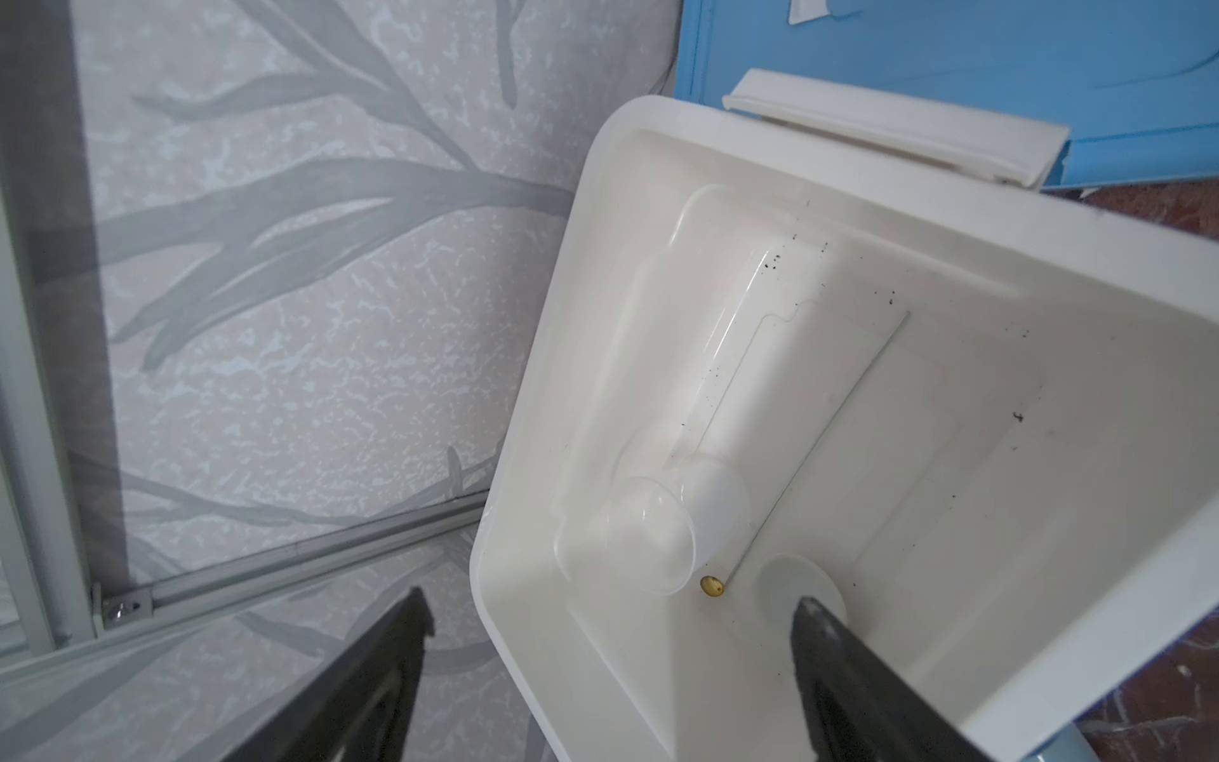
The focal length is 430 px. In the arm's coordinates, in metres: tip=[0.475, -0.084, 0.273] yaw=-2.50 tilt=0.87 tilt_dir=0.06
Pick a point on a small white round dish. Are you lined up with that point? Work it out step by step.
Small white round dish: pixel (785, 574)
Where the gripper would land, going straight down: (881, 452)
Error right in the image ≈ -0.057 m
Error up in the image ≈ -0.088 m
Image right, in the arm's axes = (cos(yaw), sin(yaw)) = (cos(-2.50), sin(-2.50)) = (-0.801, -0.598)
Image up, in the arm's axes = (-sin(yaw), cos(yaw)) = (0.598, -0.801)
Move = error right * image right + error up * image up = -0.057 * (-0.801, -0.598) + (-0.088) * (0.598, -0.801) = (-0.007, 0.105) m
Target = tip + move = (0.475, -0.084) + (-0.007, 0.105) = (0.468, 0.021) m
Distance to move = sqrt((-0.007)^2 + 0.105^2) = 0.105 m
Lined up (within 0.02 m)? 0.105 >= 0.02, so no
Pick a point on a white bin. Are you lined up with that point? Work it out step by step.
White bin: pixel (527, 423)
Where the gripper would land, going straight down: (881, 452)
Error right in the image ≈ -0.158 m
Error up in the image ≈ 0.021 m
Image right, in the arm's axes = (cos(yaw), sin(yaw)) = (cos(-2.50), sin(-2.50)) = (-0.801, -0.598)
Image up, in the arm's axes = (-sin(yaw), cos(yaw)) = (0.598, -0.801)
Move = error right * image right + error up * image up = -0.158 * (-0.801, -0.598) + 0.021 * (0.598, -0.801) = (0.139, 0.078) m
Target = tip + move = (0.475, -0.084) + (0.139, 0.078) = (0.614, -0.006) m
Distance to move = sqrt(0.139^2 + 0.078^2) = 0.159 m
Lined up (within 0.02 m)? 0.159 >= 0.02, so no
